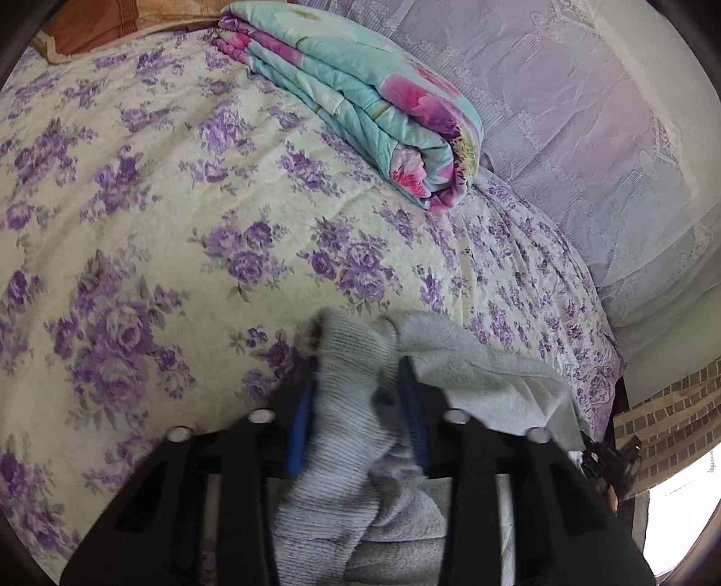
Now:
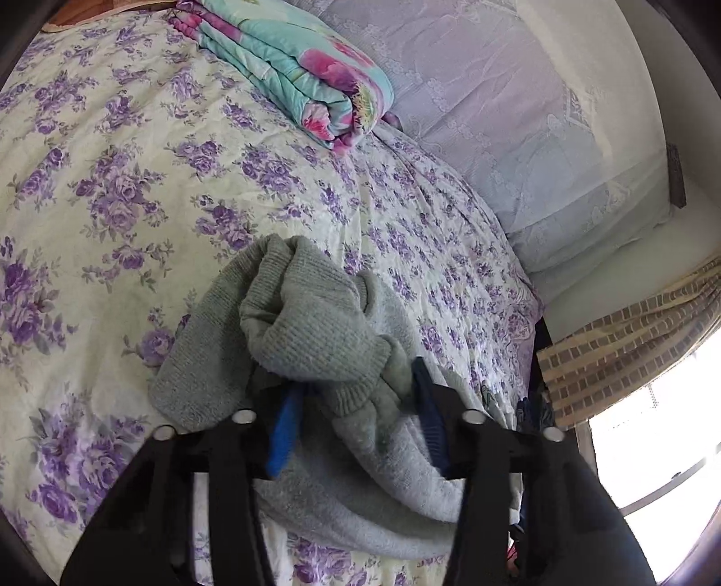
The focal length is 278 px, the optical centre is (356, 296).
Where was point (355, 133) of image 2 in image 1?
[457, 191]
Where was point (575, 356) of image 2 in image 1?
[650, 423]
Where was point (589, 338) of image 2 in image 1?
[666, 403]
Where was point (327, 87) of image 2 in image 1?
[419, 128]
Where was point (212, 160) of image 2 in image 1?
[265, 256]
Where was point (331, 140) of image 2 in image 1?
[428, 198]
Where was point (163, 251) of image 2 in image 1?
hidden
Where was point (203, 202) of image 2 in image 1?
[251, 342]
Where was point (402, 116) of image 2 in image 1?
[493, 154]
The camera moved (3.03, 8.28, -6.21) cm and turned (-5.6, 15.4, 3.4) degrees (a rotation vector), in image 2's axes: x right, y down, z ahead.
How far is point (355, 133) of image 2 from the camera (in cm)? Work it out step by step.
Match in image 1: (457, 191)
Lens distortion: too large to triangulate
Estimated depth: about 35.4 cm
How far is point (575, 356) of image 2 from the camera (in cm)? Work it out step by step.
Match in image 1: (650, 423)
Lens distortion: too large to triangulate
Estimated depth: about 72.9 cm
